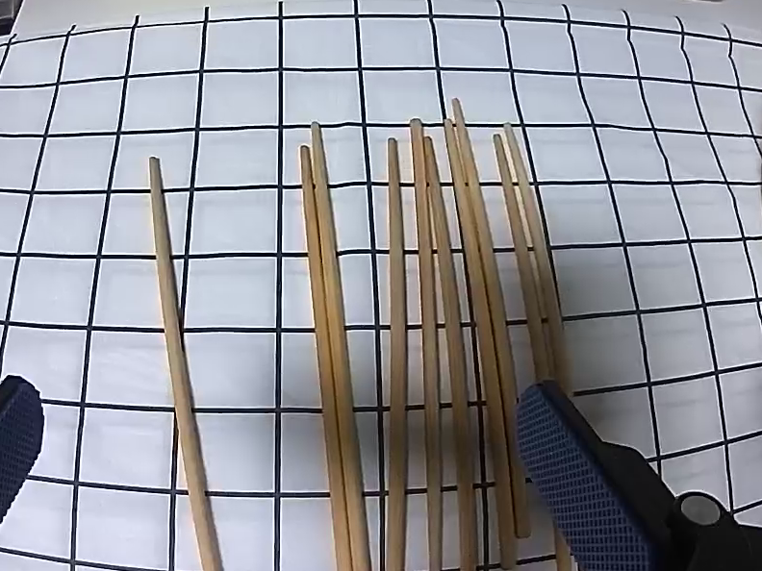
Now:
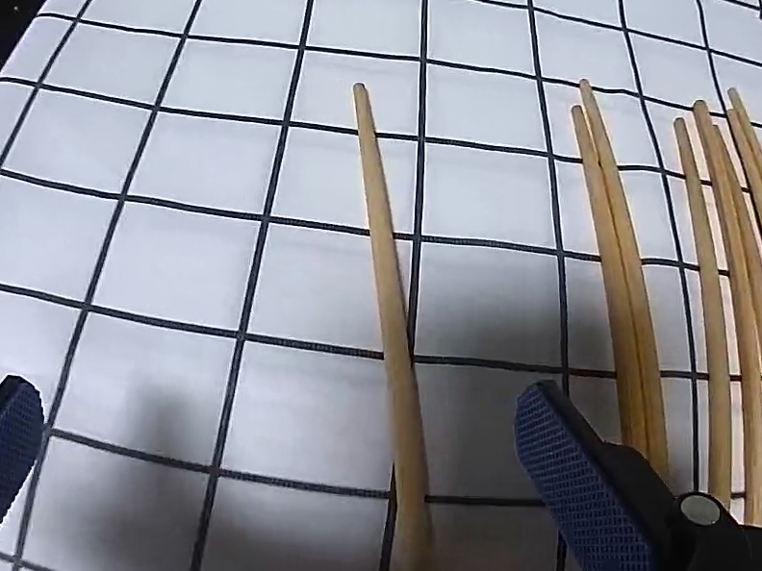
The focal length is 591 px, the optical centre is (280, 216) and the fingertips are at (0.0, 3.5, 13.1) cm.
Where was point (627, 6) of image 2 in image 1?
[364, 47]
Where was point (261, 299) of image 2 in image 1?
[98, 305]
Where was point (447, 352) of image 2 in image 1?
[204, 325]
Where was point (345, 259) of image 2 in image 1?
[145, 275]
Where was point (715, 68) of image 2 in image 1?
[442, 84]
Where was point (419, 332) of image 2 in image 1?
[187, 316]
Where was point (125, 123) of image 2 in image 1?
[15, 205]
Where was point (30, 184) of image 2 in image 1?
out of view
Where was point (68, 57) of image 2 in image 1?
out of view
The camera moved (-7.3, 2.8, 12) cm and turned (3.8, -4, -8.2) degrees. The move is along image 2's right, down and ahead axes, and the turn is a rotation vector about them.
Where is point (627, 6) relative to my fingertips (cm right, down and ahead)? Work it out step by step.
Match in image 1: (364, 47)
Lens distortion: too large to triangulate
Depth: about 22.7 cm
Right of the camera: about 16.1 cm
Down from the camera: about -9.8 cm
From the fingertips = (right, down, depth) - fingertips = (16.1, -9.8, 22.7) - (0.0, 3.5, 13.1) = (16.1, -13.3, 9.6) cm
Is that point where the fingertips would close? no
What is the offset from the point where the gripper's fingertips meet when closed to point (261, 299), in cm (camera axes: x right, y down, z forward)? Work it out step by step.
Match in image 1: (98, 305)
Lens distortion: too large to triangulate
Depth: about 17.0 cm
Right of the camera = (x - centre x) * depth / focal length = (261 - 280) * 17.0 / 591 = -0.5 cm
Down from the camera = (y - centre y) * depth / focal length = (299 - 216) * 17.0 / 591 = 2.4 cm
From the fingertips = (right, down, depth) - fingertips = (-0.5, 2.4, 17.0) - (0.0, 3.5, 13.1) = (-0.5, -1.1, 3.9) cm
Is that point where the fingertips would close? no
